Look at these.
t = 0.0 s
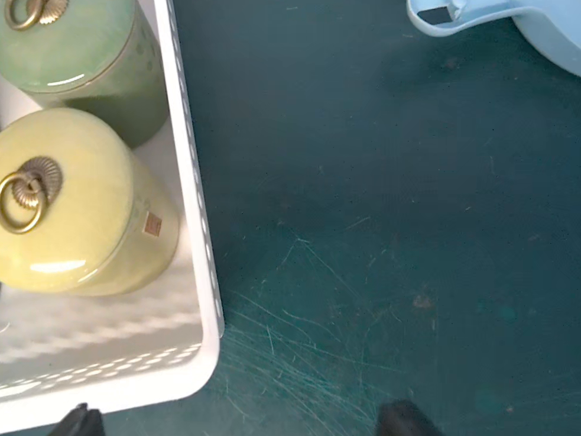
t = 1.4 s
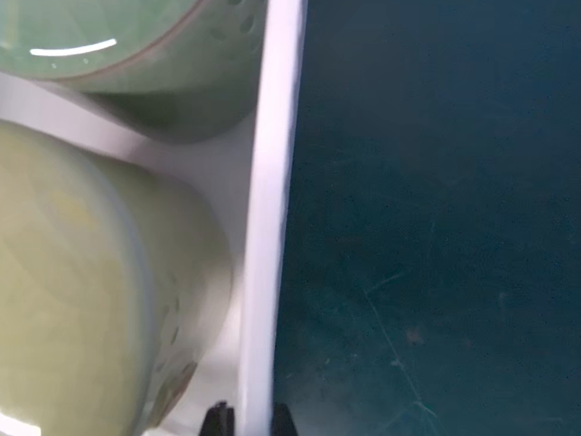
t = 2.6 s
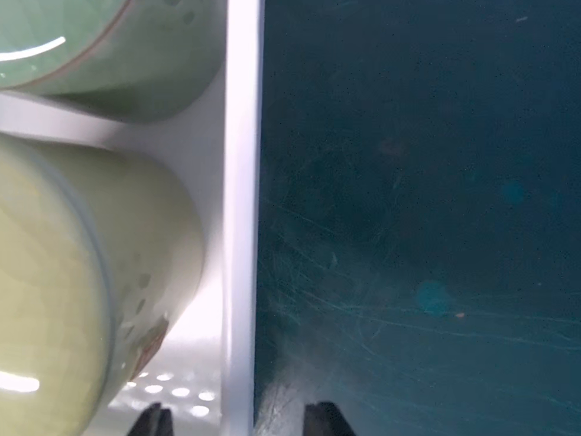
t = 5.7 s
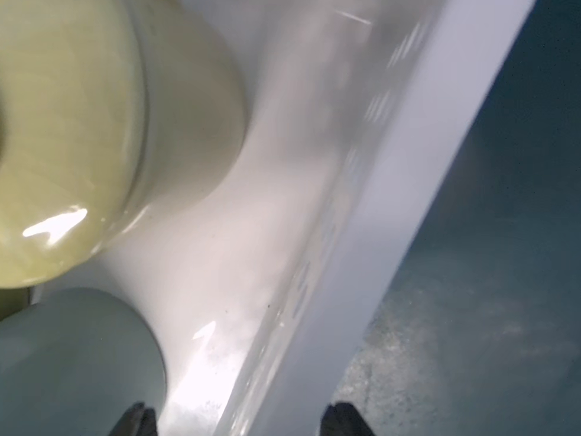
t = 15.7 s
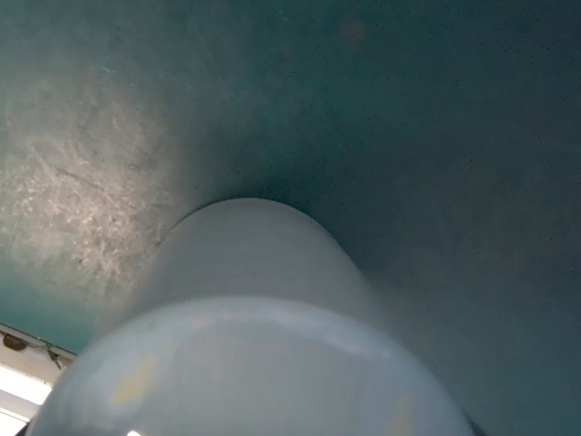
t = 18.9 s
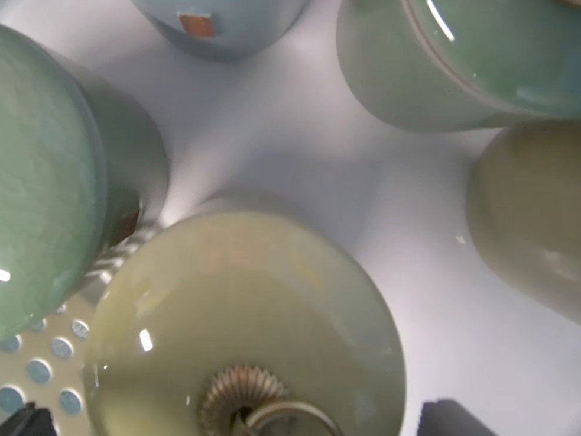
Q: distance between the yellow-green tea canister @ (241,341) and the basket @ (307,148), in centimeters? 10.6
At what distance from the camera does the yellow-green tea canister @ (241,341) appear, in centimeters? 9.0
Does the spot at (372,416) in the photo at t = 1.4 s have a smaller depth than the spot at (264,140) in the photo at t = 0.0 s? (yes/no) Yes
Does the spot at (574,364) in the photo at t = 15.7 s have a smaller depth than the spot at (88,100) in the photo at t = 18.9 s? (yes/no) No
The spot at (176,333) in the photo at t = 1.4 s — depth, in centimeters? 8.9
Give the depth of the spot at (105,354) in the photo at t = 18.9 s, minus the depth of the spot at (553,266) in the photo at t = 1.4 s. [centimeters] -6.2
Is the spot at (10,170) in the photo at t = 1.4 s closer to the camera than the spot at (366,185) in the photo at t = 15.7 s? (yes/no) Yes
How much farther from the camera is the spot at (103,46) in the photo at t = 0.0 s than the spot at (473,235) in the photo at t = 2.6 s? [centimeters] 2.9
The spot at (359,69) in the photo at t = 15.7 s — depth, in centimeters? 14.3
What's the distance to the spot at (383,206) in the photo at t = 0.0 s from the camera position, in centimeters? 26.1
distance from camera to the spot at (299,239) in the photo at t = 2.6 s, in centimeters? 16.0
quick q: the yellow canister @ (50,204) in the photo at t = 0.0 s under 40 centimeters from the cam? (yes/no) Yes
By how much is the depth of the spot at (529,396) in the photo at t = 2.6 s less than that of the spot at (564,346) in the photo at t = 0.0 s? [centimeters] 8.4
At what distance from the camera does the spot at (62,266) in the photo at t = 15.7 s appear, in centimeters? 13.9
